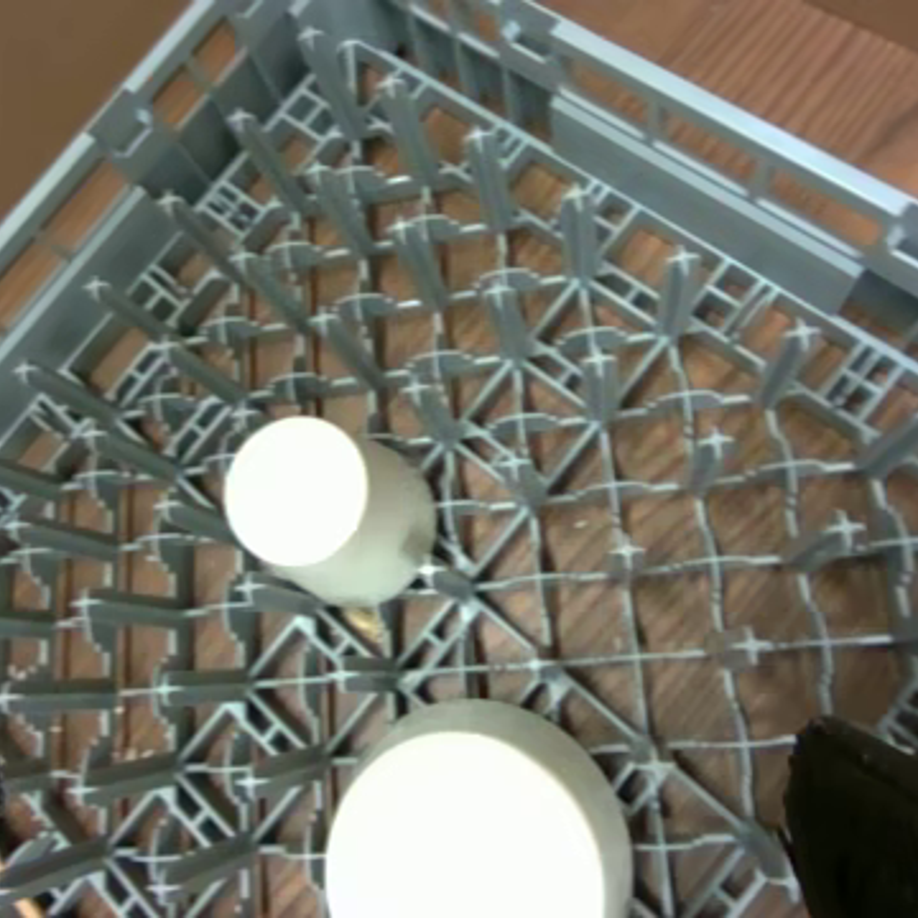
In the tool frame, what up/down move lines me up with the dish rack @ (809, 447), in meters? Move the gripper 0.080 meters down.
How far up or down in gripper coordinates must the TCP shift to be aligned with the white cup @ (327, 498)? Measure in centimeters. Shift 7.1 centimeters down.
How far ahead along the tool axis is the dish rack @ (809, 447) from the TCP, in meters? About 0.270 meters.
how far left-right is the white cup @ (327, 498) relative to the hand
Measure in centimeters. Roughly 2.5 centimeters left.
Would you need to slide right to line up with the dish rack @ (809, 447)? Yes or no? yes
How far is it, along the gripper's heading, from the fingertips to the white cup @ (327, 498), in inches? 8.0 inches in the pointing direction.
